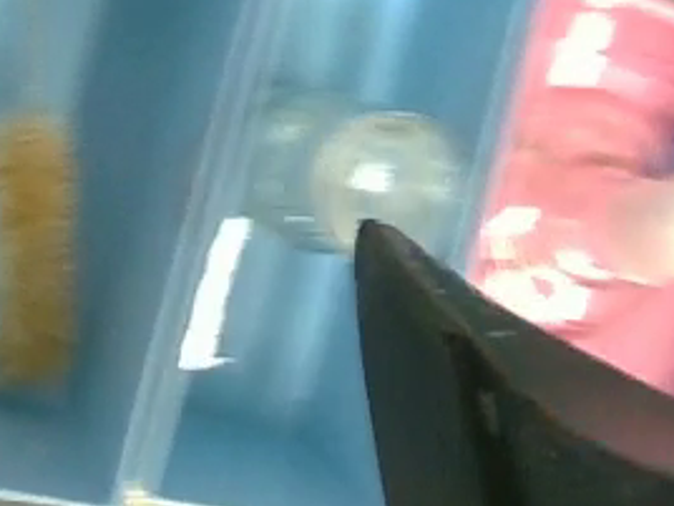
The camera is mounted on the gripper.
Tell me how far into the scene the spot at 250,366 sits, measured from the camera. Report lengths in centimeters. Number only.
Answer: 33.5
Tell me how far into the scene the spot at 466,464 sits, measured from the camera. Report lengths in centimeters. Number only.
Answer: 9.3
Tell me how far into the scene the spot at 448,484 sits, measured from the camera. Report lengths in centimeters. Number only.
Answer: 10.0
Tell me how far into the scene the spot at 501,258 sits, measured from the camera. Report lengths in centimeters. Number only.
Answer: 31.3
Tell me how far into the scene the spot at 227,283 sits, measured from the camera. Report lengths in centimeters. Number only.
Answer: 32.6
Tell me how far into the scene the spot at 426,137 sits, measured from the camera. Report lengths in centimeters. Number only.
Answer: 24.5
